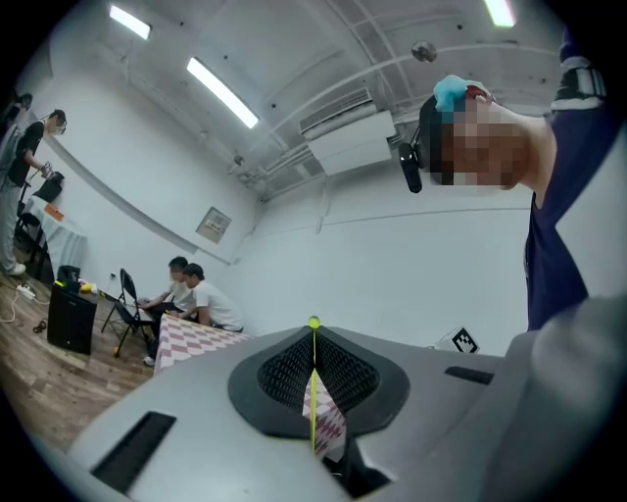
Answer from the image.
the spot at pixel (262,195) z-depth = 3.0 m.
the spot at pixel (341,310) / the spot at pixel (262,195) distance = 2.8 m.
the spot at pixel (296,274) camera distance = 1.6 m.
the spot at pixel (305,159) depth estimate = 2.0 m.
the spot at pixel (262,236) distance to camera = 2.4 m.
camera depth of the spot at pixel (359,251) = 1.3 m.
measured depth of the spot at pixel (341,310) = 1.1 m.
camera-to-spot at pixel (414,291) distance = 0.9 m.
